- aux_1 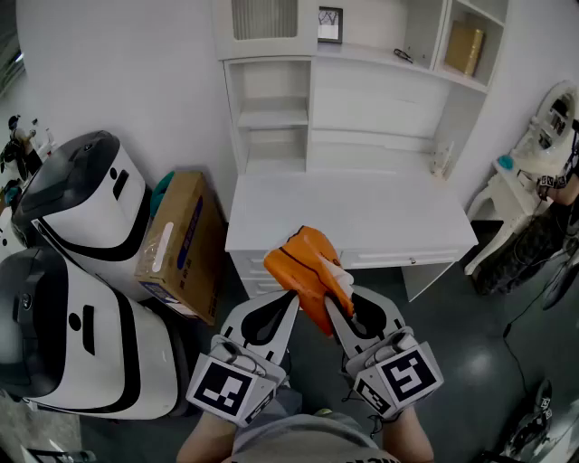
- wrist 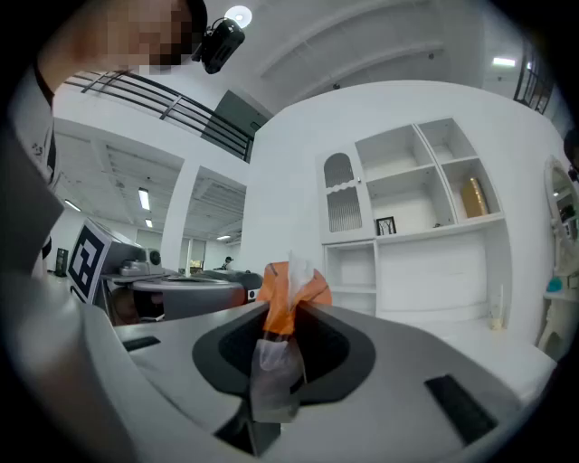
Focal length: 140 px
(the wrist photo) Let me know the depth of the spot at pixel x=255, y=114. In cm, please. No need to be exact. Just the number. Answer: 239
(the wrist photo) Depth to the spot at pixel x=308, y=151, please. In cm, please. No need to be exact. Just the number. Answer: 133
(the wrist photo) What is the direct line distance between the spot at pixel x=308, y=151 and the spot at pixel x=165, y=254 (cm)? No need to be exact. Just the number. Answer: 182
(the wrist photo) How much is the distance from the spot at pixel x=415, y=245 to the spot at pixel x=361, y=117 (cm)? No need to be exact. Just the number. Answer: 122
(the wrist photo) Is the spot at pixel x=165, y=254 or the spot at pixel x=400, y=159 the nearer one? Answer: spot at pixel x=400, y=159
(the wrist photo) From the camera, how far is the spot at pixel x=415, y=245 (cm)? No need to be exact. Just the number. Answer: 62
